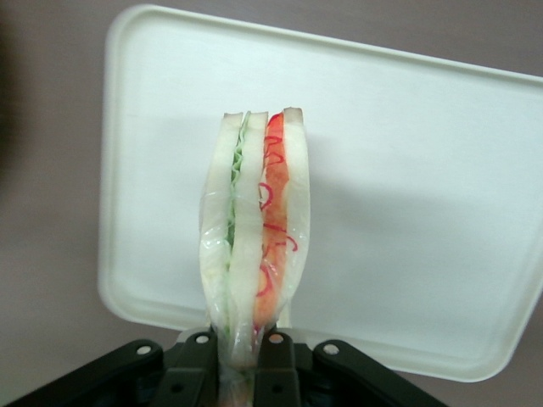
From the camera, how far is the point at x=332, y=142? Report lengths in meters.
0.263 m.
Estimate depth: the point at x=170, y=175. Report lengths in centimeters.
27.8 cm.
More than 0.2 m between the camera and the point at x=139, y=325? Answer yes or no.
Yes.
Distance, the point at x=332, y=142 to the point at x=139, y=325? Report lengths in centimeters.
25.2 cm.
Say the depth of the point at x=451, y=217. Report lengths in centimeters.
27.5 cm.
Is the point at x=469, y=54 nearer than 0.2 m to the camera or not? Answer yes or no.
No.
